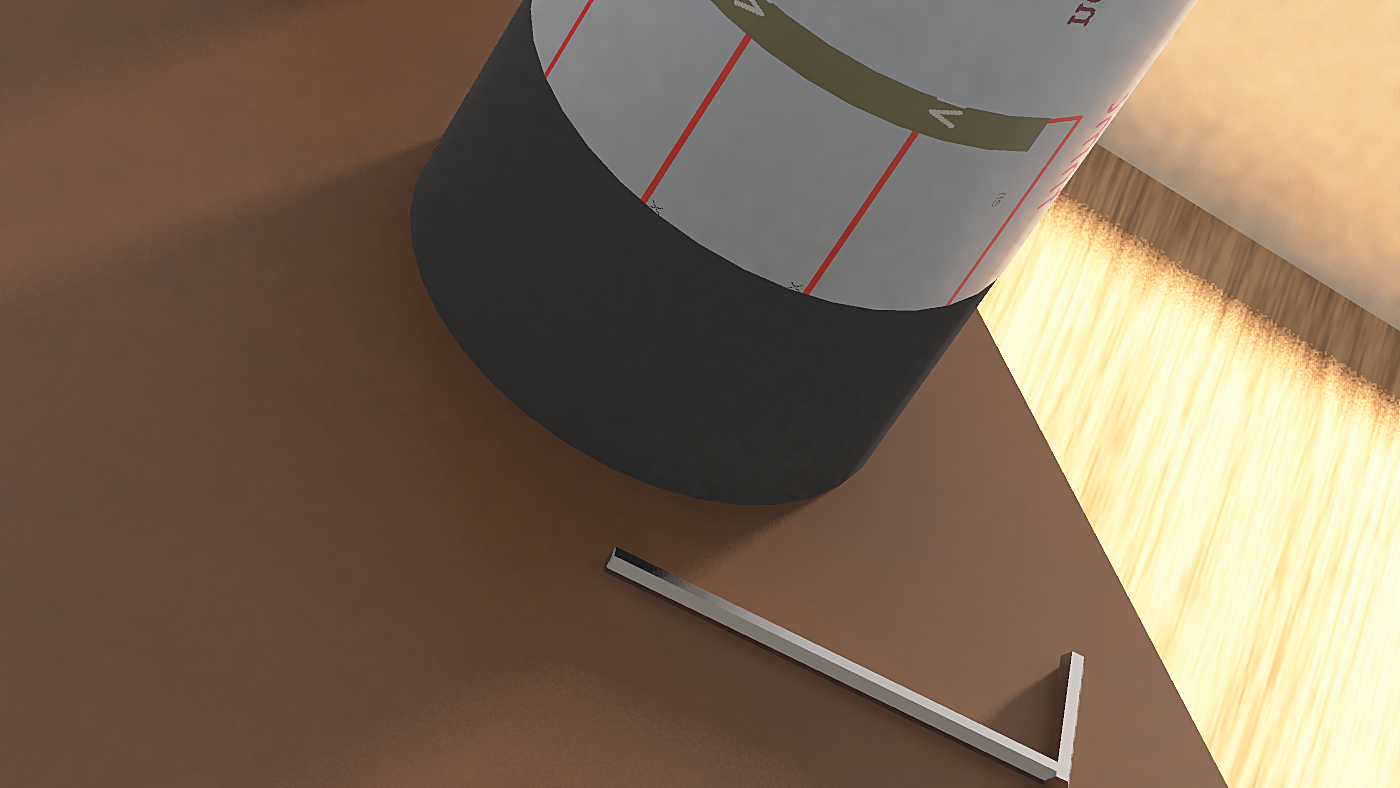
Operator: What is the distance between the camera and the hex key @ 870,681?
Robot: 61.8 centimetres
Operator: How far is the hex key @ 870,681 away from the spot at pixel 583,281?
Robot: 6.6 centimetres
Operator: Give the depth of the spot at pixel 145,582 relative to the camera.
Robot: 57.2 centimetres
Operator: Measure the straight-line distance from the spot at pixel 86,493 to the spot at pixel 988,578.
Robot: 13.9 centimetres
Operator: What distance separates the spot at pixel 868,207 from the spot at pixel 145,582?
Robot: 10.5 centimetres
Operator: From this vantage point, how far off is the spot at pixel 583,281?
Robot: 61.5 centimetres
